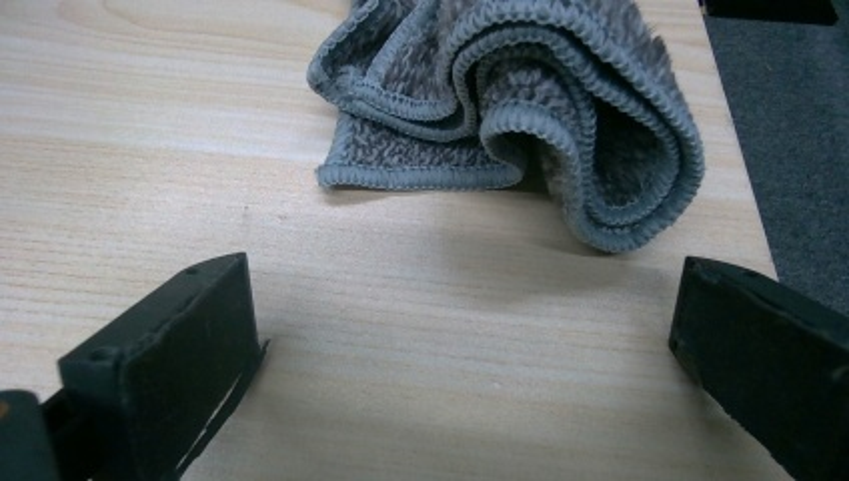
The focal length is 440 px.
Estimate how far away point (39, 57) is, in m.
0.14
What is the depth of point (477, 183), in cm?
11.5
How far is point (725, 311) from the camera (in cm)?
7.2
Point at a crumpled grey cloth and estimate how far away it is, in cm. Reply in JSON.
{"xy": [521, 111], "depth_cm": 7.8}
